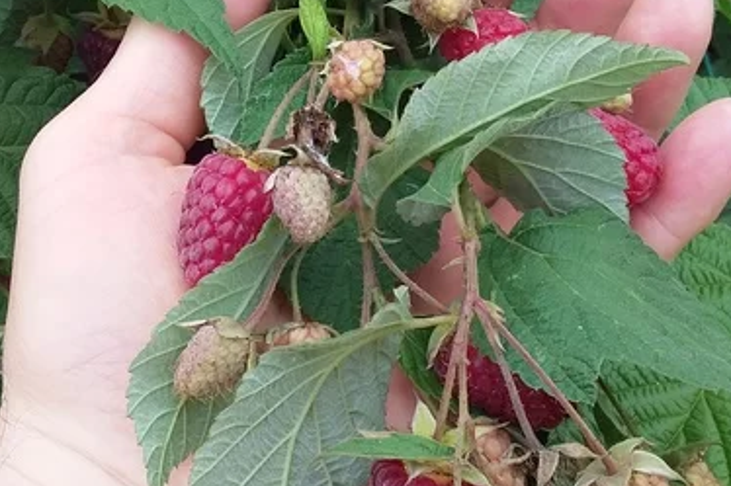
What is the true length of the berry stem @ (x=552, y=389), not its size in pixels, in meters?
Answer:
0.034 metres
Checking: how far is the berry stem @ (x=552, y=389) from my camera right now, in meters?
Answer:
0.273 metres
